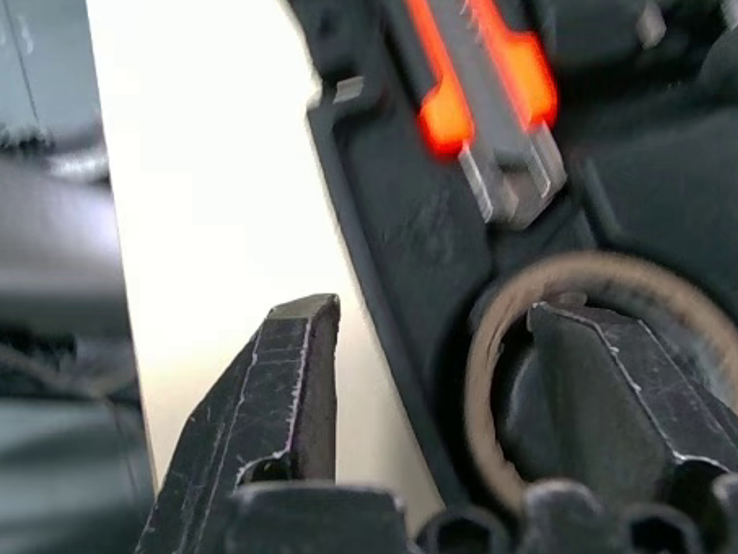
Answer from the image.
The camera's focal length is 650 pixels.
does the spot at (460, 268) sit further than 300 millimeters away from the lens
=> nope
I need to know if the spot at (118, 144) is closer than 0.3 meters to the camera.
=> yep
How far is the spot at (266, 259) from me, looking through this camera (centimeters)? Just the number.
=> 15.6
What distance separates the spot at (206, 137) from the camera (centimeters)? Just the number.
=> 17.1
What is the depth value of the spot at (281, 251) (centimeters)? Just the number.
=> 15.6
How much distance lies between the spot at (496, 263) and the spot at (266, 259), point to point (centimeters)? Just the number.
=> 5.7
